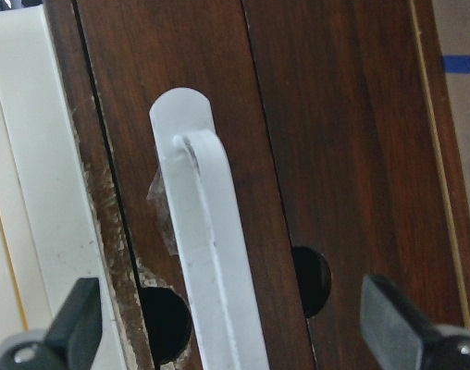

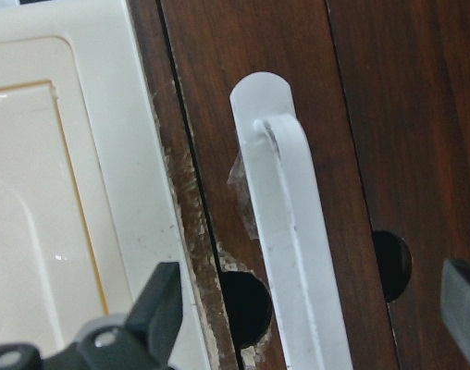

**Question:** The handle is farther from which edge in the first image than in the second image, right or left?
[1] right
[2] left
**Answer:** 1

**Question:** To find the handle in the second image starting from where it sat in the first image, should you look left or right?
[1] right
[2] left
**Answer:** 1

